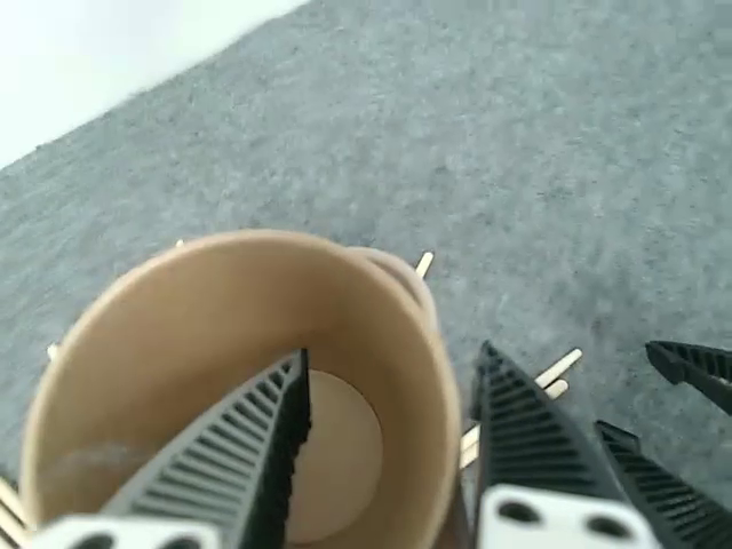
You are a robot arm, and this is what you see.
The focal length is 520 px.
> So how far away from us is the point at x=636, y=170 in this picture in m? Just the number.
0.283
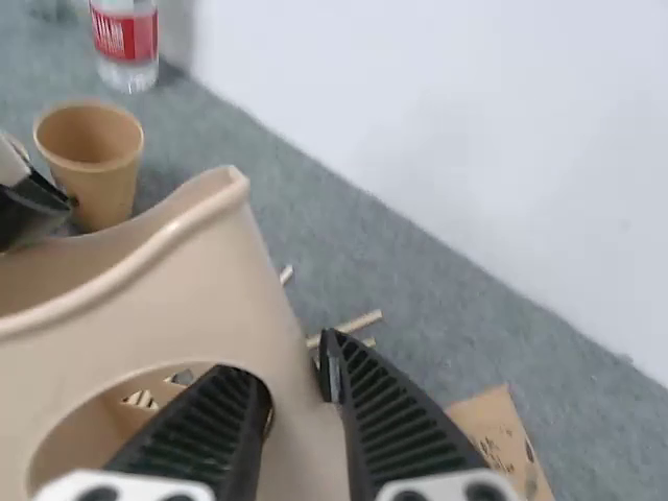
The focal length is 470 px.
> So how far away from us is the point at x=302, y=23 in this picture in m? Just the number.
0.484
